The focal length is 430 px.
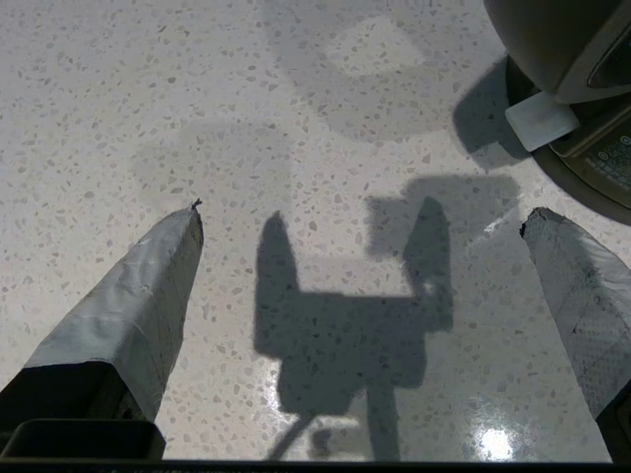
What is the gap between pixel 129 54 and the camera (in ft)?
0.739

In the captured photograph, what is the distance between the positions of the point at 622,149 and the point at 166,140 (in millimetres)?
194

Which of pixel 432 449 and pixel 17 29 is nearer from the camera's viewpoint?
pixel 432 449

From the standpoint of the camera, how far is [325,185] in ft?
0.651

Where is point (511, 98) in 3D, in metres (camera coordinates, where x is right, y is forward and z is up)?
(0.092, 0.196, 0.064)

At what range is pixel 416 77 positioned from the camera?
0.675 ft

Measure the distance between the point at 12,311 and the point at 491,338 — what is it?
0.219m

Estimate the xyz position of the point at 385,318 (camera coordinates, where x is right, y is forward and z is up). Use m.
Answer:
(0.031, 0.185, -0.036)

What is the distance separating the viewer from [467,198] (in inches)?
7.52

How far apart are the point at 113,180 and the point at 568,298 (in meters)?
0.200

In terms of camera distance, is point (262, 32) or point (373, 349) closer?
point (373, 349)

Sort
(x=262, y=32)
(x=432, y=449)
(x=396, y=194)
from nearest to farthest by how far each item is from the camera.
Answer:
(x=432, y=449)
(x=396, y=194)
(x=262, y=32)

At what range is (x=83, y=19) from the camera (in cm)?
23.2

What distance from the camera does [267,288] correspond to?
193 mm

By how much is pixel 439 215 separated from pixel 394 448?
0.332ft

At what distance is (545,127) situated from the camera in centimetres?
15.3

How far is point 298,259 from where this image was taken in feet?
0.635

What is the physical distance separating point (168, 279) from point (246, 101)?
0.450ft

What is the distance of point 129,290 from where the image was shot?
0.091 m

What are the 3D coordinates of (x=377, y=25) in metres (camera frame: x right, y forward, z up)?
(0.031, 0.211, 0.104)

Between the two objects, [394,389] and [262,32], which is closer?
[394,389]

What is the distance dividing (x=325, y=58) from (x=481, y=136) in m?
0.084

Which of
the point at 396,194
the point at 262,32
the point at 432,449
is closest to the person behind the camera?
the point at 432,449
